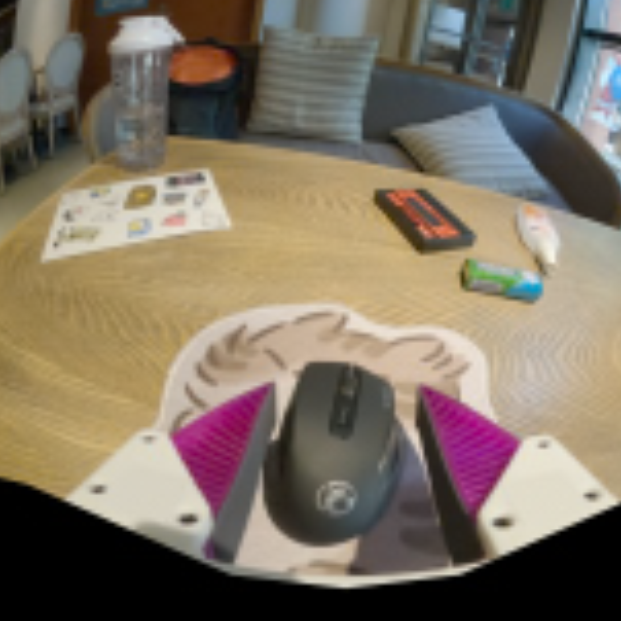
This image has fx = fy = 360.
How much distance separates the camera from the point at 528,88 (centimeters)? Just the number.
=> 170.4
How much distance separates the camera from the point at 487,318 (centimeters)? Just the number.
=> 30.6
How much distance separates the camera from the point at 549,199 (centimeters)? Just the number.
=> 104.5
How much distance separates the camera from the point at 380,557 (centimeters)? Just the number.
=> 16.0
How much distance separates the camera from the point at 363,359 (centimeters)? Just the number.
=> 26.2
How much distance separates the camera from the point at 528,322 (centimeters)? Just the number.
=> 30.5
